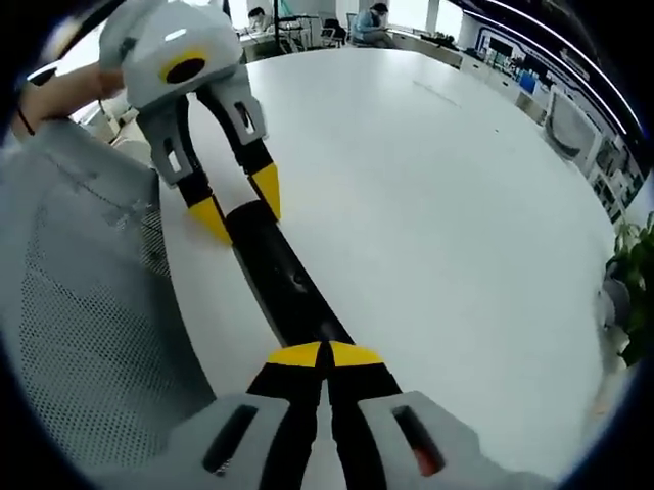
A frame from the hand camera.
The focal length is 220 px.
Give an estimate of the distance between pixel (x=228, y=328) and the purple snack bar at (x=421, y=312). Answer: purple snack bar not visible
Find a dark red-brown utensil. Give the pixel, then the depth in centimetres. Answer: no dark red-brown utensil in this image
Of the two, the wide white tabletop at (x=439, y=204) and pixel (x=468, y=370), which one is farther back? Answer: the wide white tabletop at (x=439, y=204)
